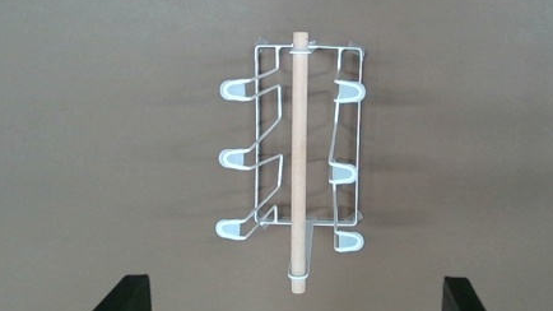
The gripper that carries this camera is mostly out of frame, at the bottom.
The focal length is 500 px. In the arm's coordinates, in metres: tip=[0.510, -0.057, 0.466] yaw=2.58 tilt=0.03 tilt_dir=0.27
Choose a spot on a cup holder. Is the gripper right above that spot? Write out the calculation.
Cup holder: at (297, 153)
Spot straight below the gripper: (327, 128)
Offset right in the image ≈ -0.023 m
Offset up in the image ≈ 0.000 m
Image right, in the arm's axes = (cos(yaw), sin(yaw)) = (cos(2.58), sin(2.58)) = (-0.846, 0.533)
Image up, in the arm's axes = (-sin(yaw), cos(yaw)) = (-0.533, -0.846)
Move = offset right × image right + offset up × image up = -0.023 × (-0.846, 0.533) + 0.000 × (-0.533, -0.846) = (0.019, -0.012) m
Target = tip + move = (0.510, -0.057) + (0.019, -0.012) = (0.529, -0.069) m
Length of the move = √(0.019² + (-0.012)²) = 0.022 m
Lined up (within 0.02 m)? 0.022 ≥ 0.02, so no
